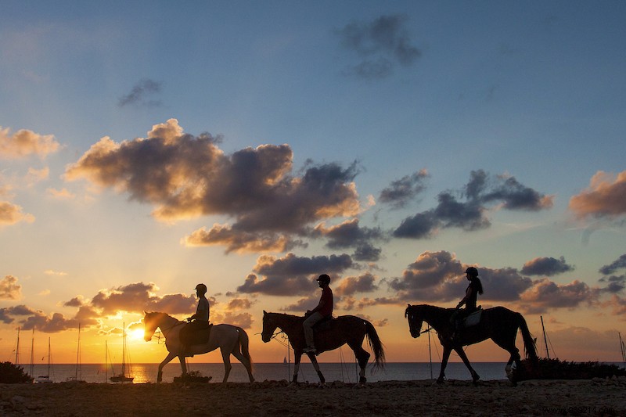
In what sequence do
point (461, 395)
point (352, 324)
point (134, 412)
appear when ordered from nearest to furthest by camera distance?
point (134, 412) → point (461, 395) → point (352, 324)

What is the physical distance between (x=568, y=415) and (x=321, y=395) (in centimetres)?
549

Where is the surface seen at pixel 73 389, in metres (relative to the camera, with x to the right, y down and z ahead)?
(-6.12, 4.62, 15.92)

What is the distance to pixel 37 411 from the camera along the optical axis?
12.8 metres

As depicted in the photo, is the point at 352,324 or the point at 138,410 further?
the point at 352,324

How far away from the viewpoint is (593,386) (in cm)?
1708

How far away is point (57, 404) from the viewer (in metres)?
13.5

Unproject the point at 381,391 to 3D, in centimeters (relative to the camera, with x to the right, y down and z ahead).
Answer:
(175, 469, 1597)

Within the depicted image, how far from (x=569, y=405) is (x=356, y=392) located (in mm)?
4957

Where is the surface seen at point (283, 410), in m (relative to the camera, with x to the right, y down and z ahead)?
(-0.61, 4.21, 13.00)

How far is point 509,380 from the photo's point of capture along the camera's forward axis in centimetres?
1959

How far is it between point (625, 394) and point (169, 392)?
11163mm

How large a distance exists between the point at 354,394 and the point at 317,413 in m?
2.61

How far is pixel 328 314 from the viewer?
19438mm

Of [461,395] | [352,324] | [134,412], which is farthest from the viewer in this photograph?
[352,324]

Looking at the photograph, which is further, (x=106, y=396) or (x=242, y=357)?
(x=242, y=357)

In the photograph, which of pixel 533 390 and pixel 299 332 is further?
pixel 299 332

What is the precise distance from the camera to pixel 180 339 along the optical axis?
19438 mm

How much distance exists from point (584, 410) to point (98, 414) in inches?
398

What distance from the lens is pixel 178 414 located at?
12.6m

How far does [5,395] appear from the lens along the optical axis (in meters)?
14.2

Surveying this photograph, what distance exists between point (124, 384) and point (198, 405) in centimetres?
505

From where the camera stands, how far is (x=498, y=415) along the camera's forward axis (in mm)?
12758
